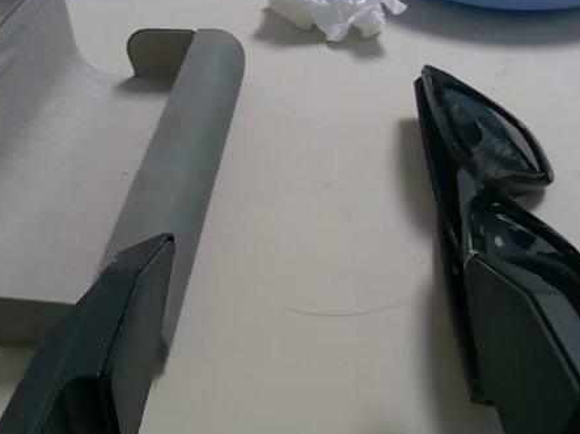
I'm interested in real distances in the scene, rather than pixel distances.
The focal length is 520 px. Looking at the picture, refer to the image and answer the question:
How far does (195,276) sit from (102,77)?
13.9 centimetres

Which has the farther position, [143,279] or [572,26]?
[572,26]

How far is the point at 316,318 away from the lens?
172 millimetres

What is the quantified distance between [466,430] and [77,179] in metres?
0.17

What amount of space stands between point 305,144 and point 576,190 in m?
0.11

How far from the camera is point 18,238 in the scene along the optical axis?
0.19 meters

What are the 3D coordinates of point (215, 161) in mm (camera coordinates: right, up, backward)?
(-31, 23, -211)

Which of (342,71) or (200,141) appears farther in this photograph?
(342,71)

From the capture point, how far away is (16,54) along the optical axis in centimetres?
19.9

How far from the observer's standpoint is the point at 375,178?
0.22m

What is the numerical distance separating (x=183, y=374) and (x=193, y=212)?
0.182 feet

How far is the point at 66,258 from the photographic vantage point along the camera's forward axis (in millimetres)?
185

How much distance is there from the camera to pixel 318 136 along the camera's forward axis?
0.24m

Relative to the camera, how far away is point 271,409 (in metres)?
0.15

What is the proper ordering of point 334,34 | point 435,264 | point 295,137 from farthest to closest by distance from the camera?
point 334,34, point 295,137, point 435,264

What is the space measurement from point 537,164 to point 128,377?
180 millimetres

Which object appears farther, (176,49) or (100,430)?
(176,49)

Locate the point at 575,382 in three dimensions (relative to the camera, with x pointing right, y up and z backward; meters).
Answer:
(0.044, -0.026, -0.080)

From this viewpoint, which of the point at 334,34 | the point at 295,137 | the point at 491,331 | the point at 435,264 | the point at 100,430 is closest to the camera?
the point at 100,430

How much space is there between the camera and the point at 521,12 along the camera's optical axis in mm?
314

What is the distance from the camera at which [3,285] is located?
0.581 ft

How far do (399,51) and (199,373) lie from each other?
0.682ft

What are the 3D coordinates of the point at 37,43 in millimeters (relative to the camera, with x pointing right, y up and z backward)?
(-106, 73, -214)
